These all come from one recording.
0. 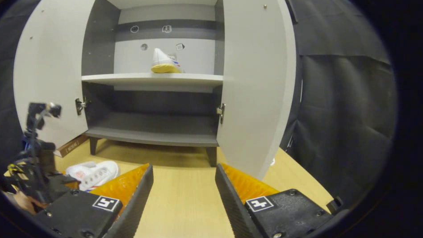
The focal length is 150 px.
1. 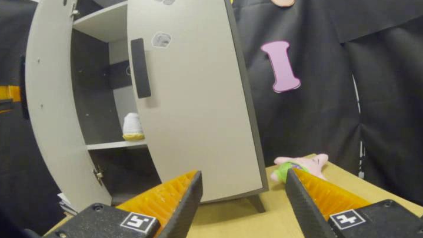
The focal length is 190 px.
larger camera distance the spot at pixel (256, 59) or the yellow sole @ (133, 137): The spot at pixel (256, 59)
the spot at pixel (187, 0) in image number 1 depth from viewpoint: 36.6cm
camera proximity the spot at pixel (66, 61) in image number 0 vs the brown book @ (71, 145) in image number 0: The spot at pixel (66, 61) in image number 0
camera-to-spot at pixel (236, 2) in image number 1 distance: 87.8cm
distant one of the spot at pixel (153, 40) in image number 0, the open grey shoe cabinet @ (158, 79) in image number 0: The spot at pixel (153, 40) in image number 0
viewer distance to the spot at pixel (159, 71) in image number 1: 38.7cm
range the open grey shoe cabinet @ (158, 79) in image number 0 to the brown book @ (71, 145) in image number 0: 54.6cm
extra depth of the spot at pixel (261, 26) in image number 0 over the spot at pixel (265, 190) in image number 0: 6.9cm
